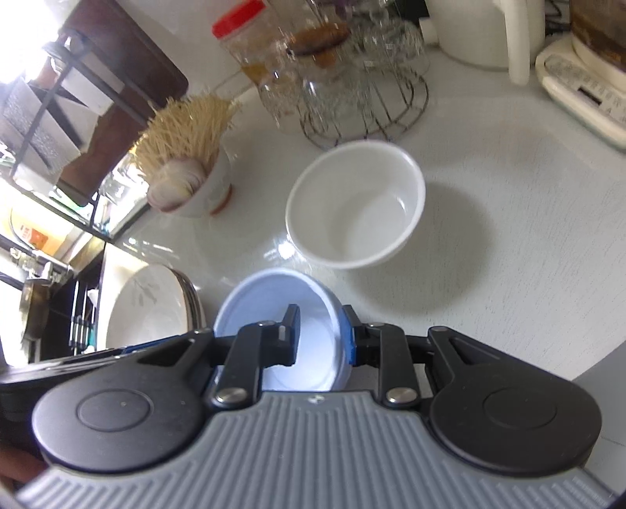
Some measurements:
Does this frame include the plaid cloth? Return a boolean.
False
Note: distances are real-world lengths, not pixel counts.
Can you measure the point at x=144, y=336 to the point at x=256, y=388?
36.0 cm.
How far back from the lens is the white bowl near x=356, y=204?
28.7 cm.
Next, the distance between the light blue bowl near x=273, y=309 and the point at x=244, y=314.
2.5 cm.
